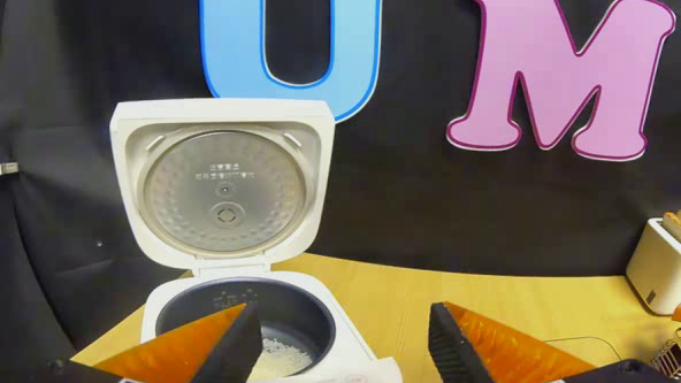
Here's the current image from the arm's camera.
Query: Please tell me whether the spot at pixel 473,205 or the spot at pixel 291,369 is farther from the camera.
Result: spot at pixel 473,205
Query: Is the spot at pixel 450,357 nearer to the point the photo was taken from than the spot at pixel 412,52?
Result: yes
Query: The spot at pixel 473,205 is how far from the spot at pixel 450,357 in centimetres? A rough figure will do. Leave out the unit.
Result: 53
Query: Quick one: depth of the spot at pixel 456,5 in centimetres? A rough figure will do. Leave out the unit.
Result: 43
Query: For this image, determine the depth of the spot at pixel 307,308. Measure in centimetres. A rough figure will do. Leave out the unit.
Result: 45
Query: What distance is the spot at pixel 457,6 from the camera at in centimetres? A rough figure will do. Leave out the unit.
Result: 43
